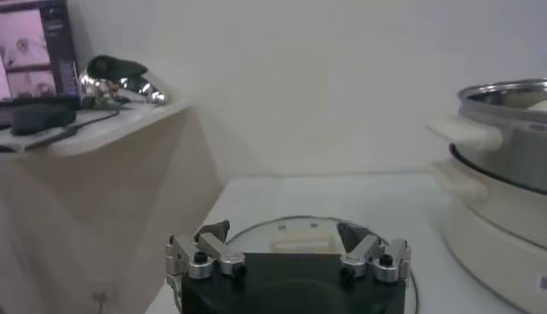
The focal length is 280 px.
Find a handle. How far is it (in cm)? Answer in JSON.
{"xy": [473, 136], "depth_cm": 28.4}
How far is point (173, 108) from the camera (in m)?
0.573
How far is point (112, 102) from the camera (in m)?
0.585
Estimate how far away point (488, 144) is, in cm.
28.0
